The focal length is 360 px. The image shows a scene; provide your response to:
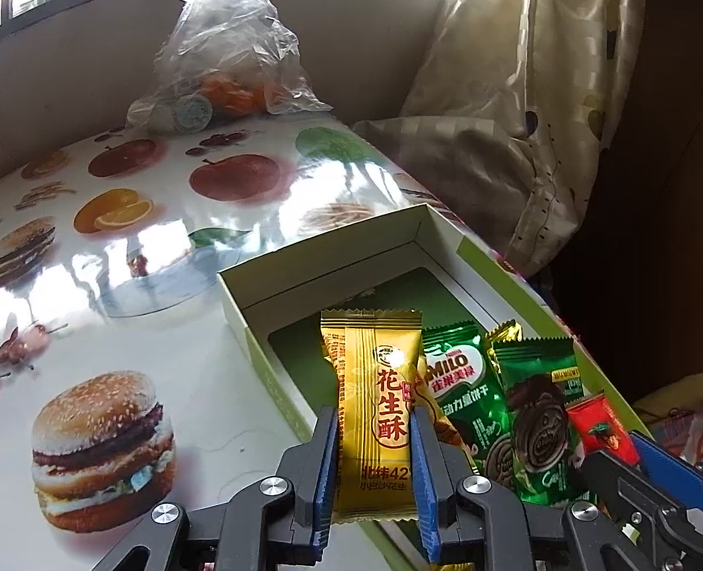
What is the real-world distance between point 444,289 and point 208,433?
16.9 cm

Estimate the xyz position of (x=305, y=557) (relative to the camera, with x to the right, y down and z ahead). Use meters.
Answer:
(-0.011, 0.057, 0.060)

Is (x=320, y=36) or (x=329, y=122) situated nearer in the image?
(x=329, y=122)

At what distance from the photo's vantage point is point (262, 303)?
0.669 ft

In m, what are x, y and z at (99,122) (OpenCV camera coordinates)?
(-0.350, -0.239, 0.372)

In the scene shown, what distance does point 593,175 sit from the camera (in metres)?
0.487

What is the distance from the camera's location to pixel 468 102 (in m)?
0.580

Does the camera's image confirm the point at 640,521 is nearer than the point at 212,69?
Yes

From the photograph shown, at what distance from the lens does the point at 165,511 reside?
6.2 cm

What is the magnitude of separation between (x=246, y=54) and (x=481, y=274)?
32.2 cm

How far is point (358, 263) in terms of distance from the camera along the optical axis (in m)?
0.237

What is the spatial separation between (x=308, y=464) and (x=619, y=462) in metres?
0.121

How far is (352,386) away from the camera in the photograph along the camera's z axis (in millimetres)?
115

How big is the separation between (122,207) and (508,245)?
52.5 centimetres

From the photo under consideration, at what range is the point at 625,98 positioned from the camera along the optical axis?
40.3cm

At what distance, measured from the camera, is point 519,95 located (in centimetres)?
47.8

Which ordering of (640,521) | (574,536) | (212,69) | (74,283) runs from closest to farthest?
(574,536), (640,521), (74,283), (212,69)
